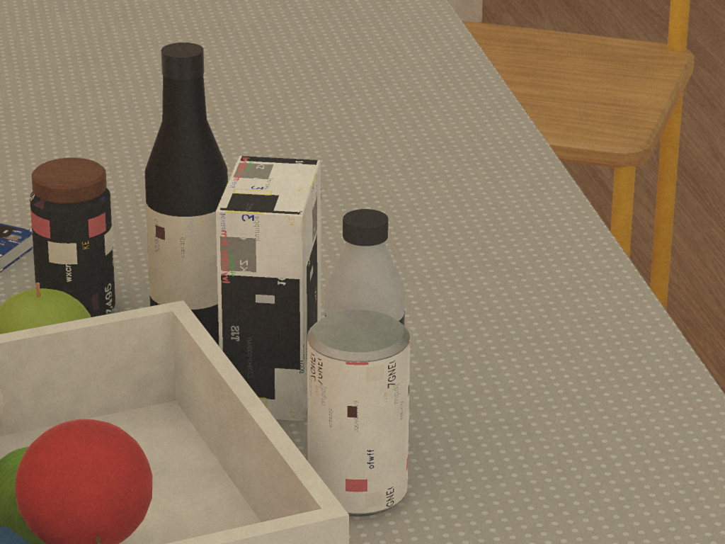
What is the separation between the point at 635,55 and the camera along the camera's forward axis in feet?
10.775

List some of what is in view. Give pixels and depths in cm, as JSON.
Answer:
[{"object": "box", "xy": [270, 276], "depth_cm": 151.4}, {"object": "jar", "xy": [73, 231], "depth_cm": 164.8}]

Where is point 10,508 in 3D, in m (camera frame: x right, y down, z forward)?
(-0.219, 0.147, 1.380)

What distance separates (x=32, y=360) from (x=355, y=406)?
249 mm

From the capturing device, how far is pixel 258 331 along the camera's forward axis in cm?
153.4

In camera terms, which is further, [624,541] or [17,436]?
[17,436]

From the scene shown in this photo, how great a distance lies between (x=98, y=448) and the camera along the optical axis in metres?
1.319

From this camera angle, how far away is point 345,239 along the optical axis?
4.805 feet

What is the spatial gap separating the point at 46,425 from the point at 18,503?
21.7cm

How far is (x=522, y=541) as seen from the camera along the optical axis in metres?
1.429

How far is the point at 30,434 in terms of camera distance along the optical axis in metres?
1.539

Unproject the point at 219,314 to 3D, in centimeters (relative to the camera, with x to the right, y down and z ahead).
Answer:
(-9.8, 3.0, 153.2)

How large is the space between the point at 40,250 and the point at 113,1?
28.69 inches

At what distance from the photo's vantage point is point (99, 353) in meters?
1.541

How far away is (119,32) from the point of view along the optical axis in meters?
2.258

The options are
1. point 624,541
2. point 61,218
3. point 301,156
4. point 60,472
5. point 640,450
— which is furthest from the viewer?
point 301,156

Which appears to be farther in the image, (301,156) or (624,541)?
(301,156)

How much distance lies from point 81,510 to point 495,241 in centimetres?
60.7
